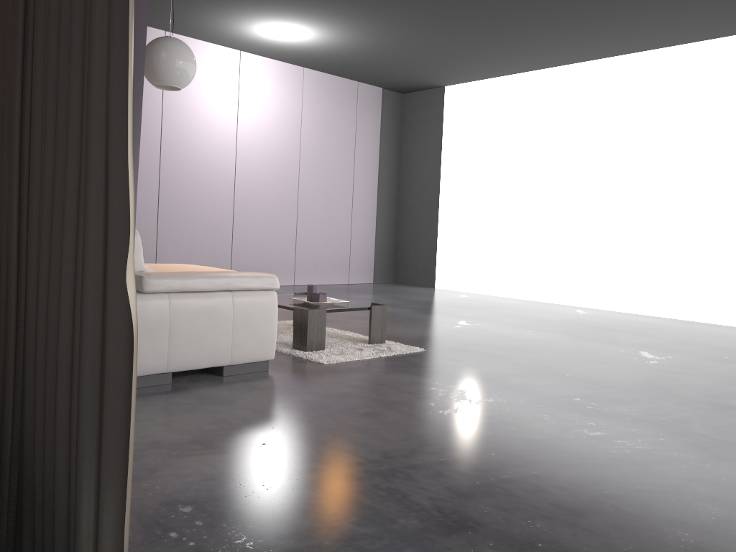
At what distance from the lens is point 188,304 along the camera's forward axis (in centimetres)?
313

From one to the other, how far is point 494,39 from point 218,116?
3.42m

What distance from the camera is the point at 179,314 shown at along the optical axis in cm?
309

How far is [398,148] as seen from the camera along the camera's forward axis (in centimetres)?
1007

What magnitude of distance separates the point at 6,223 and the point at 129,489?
842 millimetres

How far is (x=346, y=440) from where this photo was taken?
2.40m

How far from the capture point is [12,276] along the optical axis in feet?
4.63

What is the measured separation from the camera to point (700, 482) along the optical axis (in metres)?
2.14

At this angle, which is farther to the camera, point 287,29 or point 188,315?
point 287,29

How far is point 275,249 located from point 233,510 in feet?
22.6

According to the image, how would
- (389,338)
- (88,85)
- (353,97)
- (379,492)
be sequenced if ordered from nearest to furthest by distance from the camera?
(88,85) → (379,492) → (389,338) → (353,97)

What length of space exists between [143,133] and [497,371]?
5210 millimetres

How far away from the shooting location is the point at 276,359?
3.83 meters

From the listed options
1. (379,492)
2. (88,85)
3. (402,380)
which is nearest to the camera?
(88,85)

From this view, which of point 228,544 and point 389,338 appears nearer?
point 228,544

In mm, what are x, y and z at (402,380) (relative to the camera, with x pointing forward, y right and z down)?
(3424, 187, 732)

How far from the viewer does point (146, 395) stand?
2.89 meters

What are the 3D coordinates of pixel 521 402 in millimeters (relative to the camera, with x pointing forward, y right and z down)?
(3075, 741, 765)

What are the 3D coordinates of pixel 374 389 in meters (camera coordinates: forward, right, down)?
(3.21, 0.03, 0.73)

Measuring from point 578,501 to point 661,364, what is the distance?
267 centimetres

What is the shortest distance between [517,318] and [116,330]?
5.70m

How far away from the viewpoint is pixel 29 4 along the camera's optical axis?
1.43 metres
